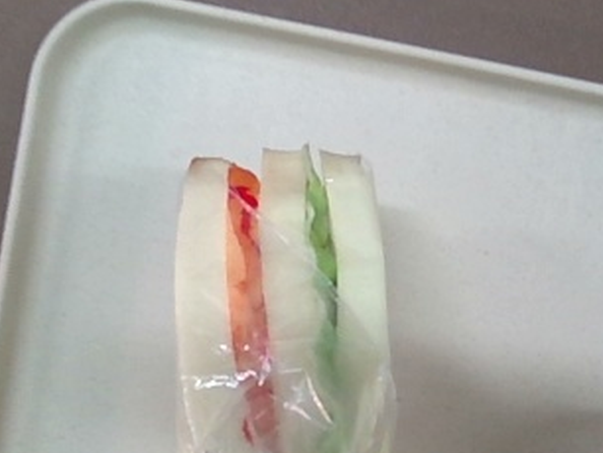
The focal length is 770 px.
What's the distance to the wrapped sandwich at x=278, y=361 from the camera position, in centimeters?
It's roughly 16.5 cm from the lens.
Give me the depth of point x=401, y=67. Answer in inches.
I'd say 10.1 in.
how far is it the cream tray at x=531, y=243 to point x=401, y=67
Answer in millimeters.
I get 74 mm.
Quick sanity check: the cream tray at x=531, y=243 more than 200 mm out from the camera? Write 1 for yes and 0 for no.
1
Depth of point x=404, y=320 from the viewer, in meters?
0.259 m or so.
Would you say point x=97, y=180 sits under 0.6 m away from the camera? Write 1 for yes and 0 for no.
1
